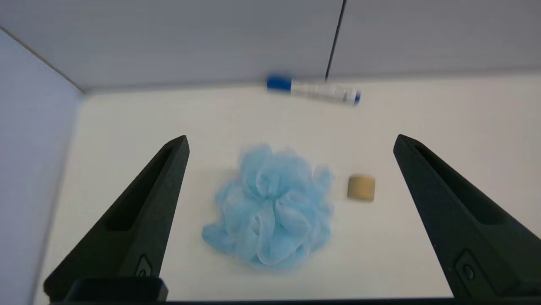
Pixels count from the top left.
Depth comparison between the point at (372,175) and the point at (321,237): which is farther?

The point at (372,175).

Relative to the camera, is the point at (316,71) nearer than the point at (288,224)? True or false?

False.

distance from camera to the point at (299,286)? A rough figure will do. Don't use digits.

Three hundred sixty-two millimetres.

